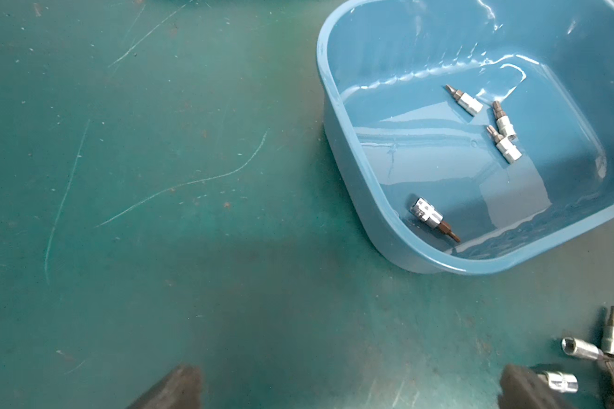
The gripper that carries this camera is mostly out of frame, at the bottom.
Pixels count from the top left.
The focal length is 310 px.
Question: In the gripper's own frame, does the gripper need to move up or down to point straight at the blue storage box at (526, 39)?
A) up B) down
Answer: A) up

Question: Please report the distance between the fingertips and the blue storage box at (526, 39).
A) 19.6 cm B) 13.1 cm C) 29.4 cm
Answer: C) 29.4 cm

